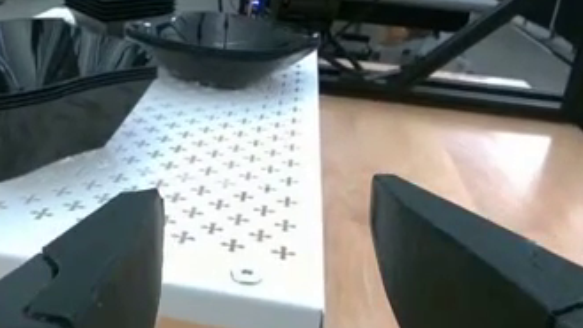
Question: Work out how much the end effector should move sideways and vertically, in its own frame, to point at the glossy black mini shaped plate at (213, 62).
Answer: Left 8 millimetres, then down 37 millimetres

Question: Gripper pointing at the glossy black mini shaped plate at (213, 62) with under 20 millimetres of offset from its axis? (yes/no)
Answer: No

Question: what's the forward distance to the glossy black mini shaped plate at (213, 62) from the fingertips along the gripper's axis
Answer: Roughly 211 millimetres

